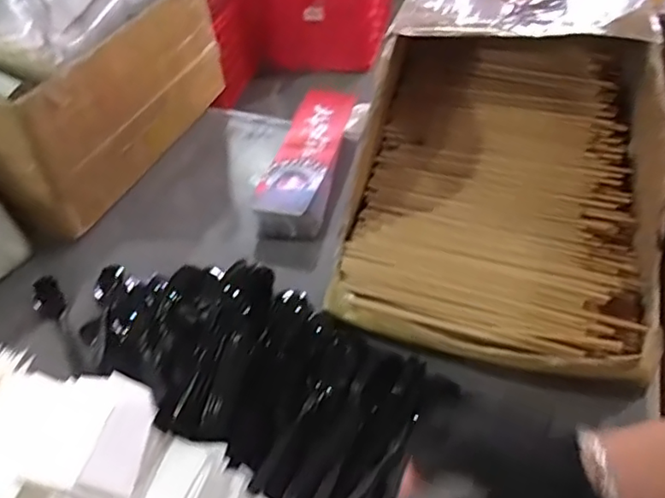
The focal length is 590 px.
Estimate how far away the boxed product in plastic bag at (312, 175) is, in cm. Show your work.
Edge pixels: (337, 92), (275, 239)
Physical size ≈ 22.6 cm
Size in pixels = sqrt((337 - 275)^2 + (239 - 92)^2) = 160 px
Depth = focal length * physical size / size in pixels = 590 * 22.6 / 160 = 83.3 cm
